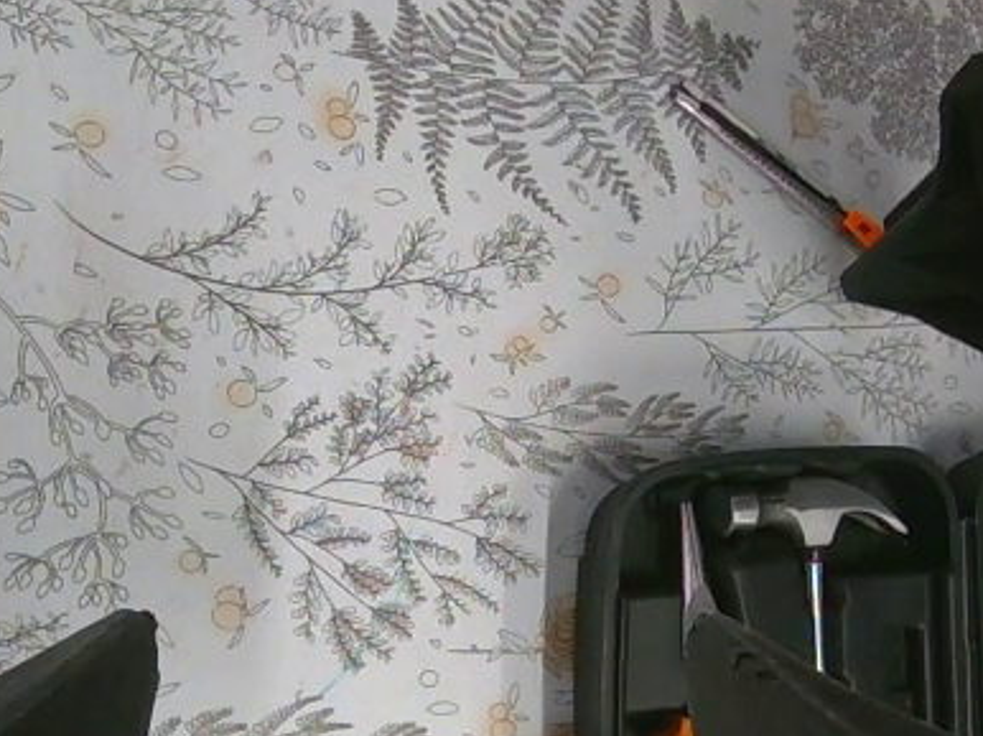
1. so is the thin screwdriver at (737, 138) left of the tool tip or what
No.
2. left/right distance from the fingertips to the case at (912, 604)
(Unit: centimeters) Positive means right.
+17.4
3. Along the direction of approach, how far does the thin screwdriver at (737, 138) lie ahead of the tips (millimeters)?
259
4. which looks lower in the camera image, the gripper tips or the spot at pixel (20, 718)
The spot at pixel (20, 718).
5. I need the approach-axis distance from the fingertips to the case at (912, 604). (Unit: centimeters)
12.0
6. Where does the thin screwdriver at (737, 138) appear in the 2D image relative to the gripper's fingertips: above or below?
Above.
